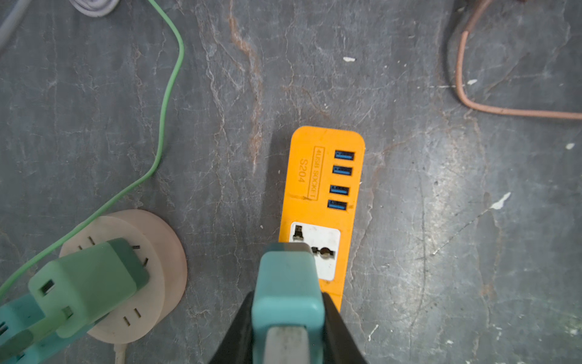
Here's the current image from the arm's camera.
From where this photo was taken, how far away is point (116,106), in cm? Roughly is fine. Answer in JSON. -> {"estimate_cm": 19}
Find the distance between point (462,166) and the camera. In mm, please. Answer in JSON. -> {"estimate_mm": 151}
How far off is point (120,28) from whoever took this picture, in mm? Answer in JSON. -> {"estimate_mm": 181}
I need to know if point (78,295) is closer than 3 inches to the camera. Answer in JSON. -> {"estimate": false}
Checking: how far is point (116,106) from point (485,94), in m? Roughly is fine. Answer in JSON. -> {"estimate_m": 0.30}
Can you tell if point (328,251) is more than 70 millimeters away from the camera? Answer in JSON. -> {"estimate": true}
